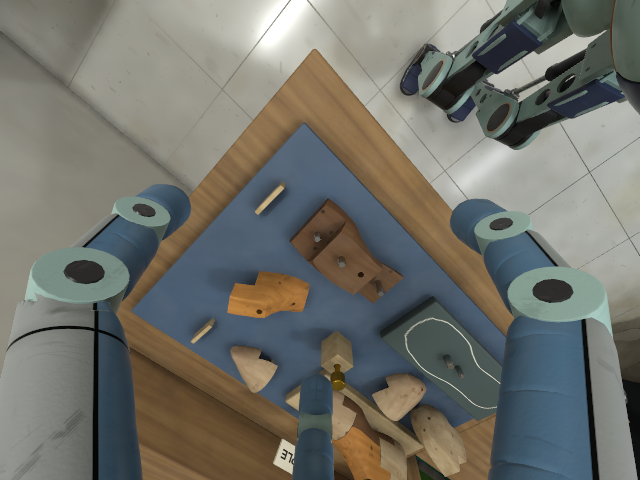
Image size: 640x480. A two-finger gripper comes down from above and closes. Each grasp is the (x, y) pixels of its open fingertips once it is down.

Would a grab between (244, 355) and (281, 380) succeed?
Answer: No

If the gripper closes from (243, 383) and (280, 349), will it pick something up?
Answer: Yes

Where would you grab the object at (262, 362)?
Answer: [[235, 373], [266, 346]]

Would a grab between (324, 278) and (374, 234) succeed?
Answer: Yes

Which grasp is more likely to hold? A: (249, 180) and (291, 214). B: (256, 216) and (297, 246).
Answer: A

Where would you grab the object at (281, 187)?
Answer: [[260, 187], [281, 206]]

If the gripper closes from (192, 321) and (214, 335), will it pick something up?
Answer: Yes

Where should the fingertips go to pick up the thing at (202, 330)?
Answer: [[194, 322], [212, 334]]

